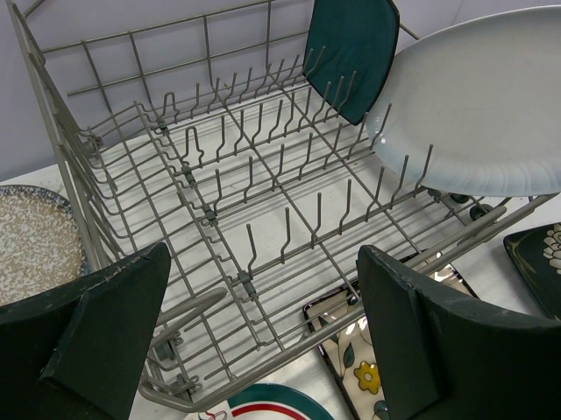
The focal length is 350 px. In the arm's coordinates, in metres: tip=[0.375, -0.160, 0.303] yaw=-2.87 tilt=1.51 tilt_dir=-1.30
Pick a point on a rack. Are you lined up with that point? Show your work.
Rack: pixel (242, 171)
Spot straight below the gripper: (253, 377)
Gap right in the image ≈ -0.029 m
Gap up in the image ≈ 0.294 m
Image right, in the arm's axes = (cos(yaw), sin(yaw)) = (cos(-2.87), sin(-2.87)) = (-0.963, -0.268)
Image up, in the arm's axes = (-sin(yaw), cos(yaw)) = (0.268, -0.963)
Move = gap right × image right + gap up × image up = -0.029 × (-0.963, -0.268) + 0.294 × (0.268, -0.963) = (0.107, -0.275) m
Target = tip + move = (0.375, -0.160) + (0.107, -0.275) = (0.482, -0.435) m
Distance to move = √(0.107² + (-0.275)²) = 0.295 m
Lined up (within 0.02 m)? 0.295 ≥ 0.02, so no
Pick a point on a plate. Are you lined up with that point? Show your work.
Plate: pixel (472, 91)
Spot straight below the gripper: (253, 377)
Gap right in the image ≈ 0.241 m
Gap up in the image ≈ 0.274 m
Image right, in the arm's axes = (cos(yaw), sin(yaw)) = (cos(-2.87), sin(-2.87)) = (-0.963, -0.268)
Image up, in the arm's axes = (-sin(yaw), cos(yaw)) = (0.268, -0.963)
Move = gap right × image right + gap up × image up = 0.241 × (-0.963, -0.268) + 0.274 × (0.268, -0.963) = (-0.159, -0.328) m
Target = tip + move = (0.375, -0.160) + (-0.159, -0.328) = (0.216, -0.488) m
Distance to move = √((-0.159)² + (-0.328)²) = 0.365 m
Lined up (within 0.02 m)? 0.365 ≥ 0.02, so no
